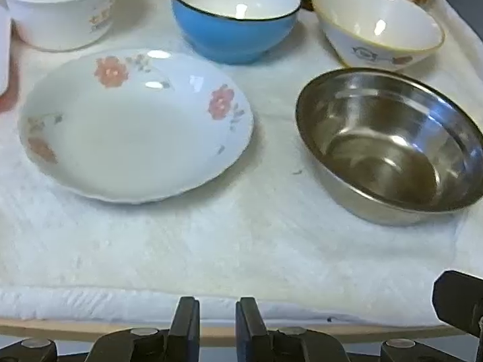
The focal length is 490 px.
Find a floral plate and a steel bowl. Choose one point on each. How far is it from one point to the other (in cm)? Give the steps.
Floral plate: at (136, 123), depth ≈ 42.4 cm
Steel bowl: at (395, 144), depth ≈ 44.0 cm
Offset across the image ≈ 23.8 cm
Depth offset = 44.0 - 42.4 = 1.6 cm
Straight-line distance = √(offset across the image² + depth offset²) = √(23.8² + 1.6²) = 23.9 cm
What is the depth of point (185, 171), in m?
0.389
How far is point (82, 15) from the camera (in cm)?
46.7
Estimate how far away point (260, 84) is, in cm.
49.3
